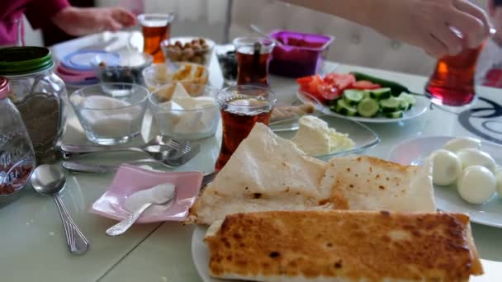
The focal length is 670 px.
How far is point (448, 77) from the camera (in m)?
0.877
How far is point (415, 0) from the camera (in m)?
0.835
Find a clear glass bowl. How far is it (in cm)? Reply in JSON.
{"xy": [333, 122], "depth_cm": 82.8}
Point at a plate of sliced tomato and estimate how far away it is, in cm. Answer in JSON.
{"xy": [362, 97], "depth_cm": 85.1}
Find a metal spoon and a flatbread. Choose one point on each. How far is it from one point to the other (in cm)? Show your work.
Metal spoon: at (141, 148), depth ≈ 74.4 cm
Flatbread: at (262, 179), depth ≈ 62.9 cm
Offset in the image plane ≈ 13.5 cm
Depth offset = 74.4 - 62.9 = 11.5 cm
Straight-line distance = √(offset in the image plane² + depth offset²) = √(13.5² + 11.5²) = 17.7 cm
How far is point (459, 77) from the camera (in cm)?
87.0
